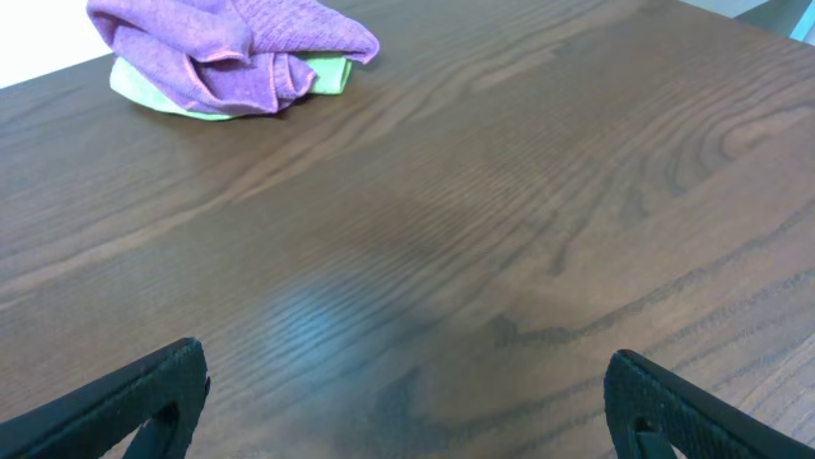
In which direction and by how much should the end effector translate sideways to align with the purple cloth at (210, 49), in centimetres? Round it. 16 centimetres left.
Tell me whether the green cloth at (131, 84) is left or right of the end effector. Left.
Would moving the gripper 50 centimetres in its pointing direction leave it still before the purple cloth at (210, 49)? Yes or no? No.
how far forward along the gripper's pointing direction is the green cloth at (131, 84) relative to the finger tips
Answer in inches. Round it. 13 inches.
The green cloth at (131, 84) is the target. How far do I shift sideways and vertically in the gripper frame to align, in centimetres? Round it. 26 centimetres left, then 3 centimetres up.
